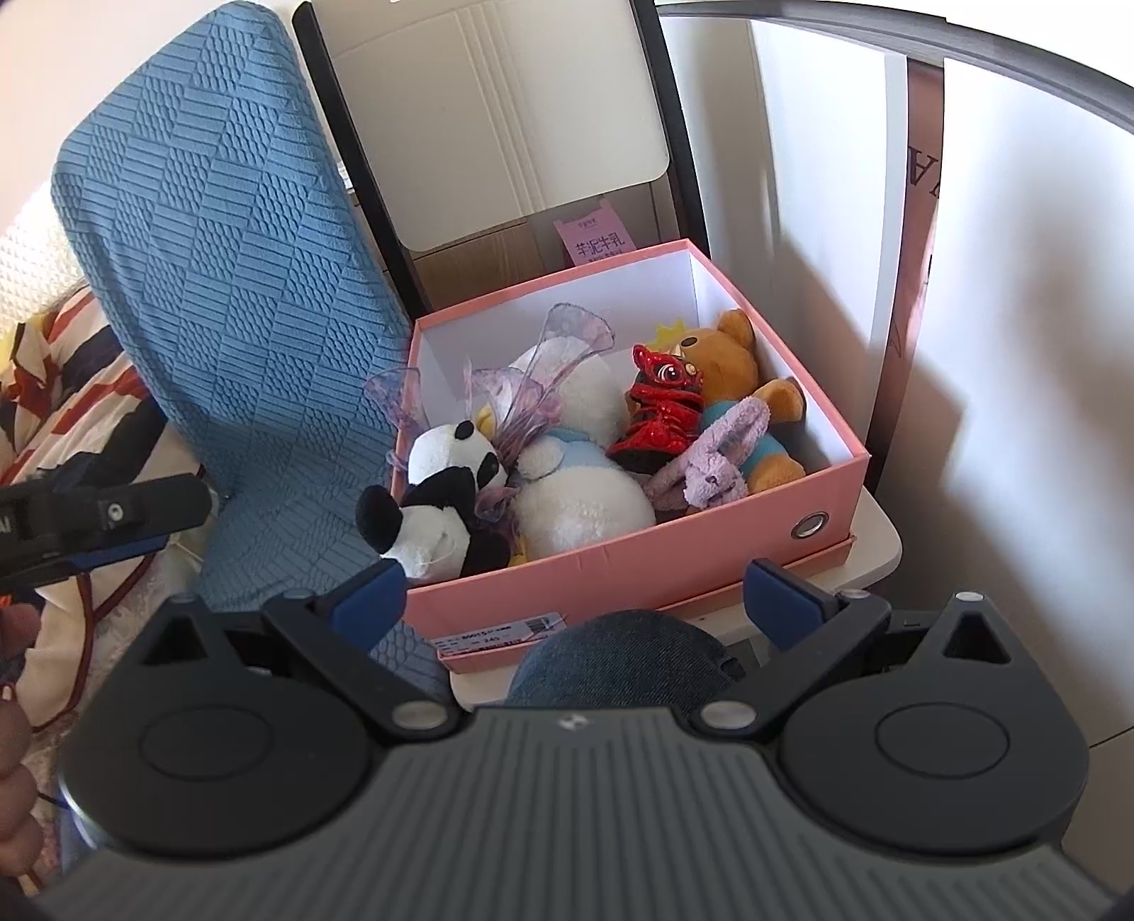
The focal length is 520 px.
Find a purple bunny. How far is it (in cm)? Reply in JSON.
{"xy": [710, 465], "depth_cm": 32.7}
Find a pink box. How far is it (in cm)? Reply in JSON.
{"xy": [699, 555], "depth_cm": 30.8}
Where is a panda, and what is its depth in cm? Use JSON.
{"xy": [439, 538], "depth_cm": 29.8}
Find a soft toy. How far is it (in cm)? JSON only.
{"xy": [722, 353], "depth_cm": 40.4}
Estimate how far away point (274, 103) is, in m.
0.32
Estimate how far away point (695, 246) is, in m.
0.52
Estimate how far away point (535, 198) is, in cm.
48.3
